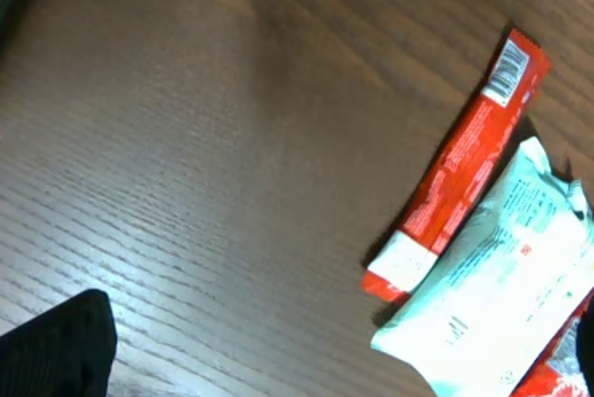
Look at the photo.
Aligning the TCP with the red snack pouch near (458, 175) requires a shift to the right.
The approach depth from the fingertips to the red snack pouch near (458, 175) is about 6in.
